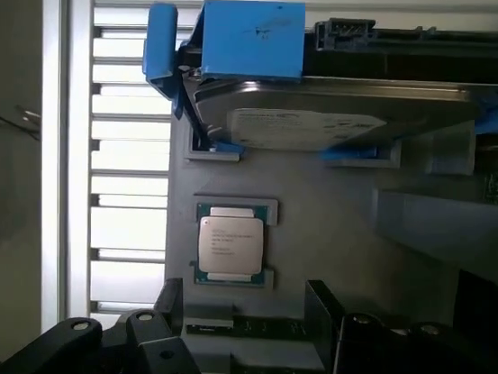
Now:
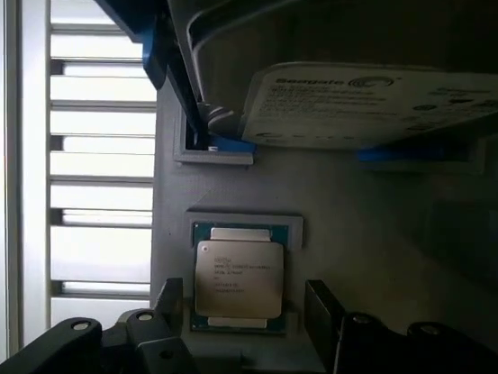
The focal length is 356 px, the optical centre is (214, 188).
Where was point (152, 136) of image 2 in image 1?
[168, 140]
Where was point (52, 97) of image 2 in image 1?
[93, 111]
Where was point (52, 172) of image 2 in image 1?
[93, 167]
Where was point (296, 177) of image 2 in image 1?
[274, 170]
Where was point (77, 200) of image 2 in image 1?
[112, 188]
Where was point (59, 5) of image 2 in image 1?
[100, 43]
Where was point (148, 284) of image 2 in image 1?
[163, 251]
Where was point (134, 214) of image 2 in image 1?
[154, 198]
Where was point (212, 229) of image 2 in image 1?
[211, 208]
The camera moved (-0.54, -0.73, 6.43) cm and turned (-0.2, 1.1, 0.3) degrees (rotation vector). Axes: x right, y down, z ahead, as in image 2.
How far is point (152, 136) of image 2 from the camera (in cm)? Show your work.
Match in image 1: (168, 140)
Lens distortion: small
Corrected for the turn = (168, 140) rotated by (0.2, -1.1, -0.3) degrees = (161, 139)
Shift in x = 161 - 152 = 9 px, too small to triangulate
Depth ≈ 18.9 cm
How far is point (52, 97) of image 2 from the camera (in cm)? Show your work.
Match in image 1: (93, 111)
Lens distortion: small
Corrected for the turn = (93, 111) rotated by (0.2, -1.1, -0.3) degrees = (85, 110)
Shift in x = 85 - 52 = 33 px
Pixels from centre = 85 - 214 = -129 px
Depth = (focal length × move right - pixels from centre × move ahead) / shift = (356 × (-0.54) - (-129) × 6.43) / 33 = (-192.24 - (-829.47)) / 33 = 637.23 / 33 = 19.3 cm
